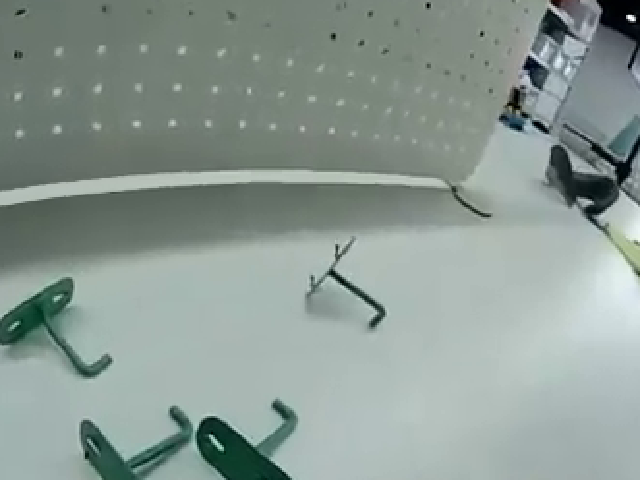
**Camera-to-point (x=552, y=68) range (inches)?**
143.8

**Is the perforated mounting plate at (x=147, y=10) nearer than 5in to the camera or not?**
No

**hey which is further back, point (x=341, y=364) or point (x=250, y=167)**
point (x=250, y=167)

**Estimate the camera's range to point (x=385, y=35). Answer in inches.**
11.5

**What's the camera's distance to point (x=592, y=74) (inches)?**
148.2

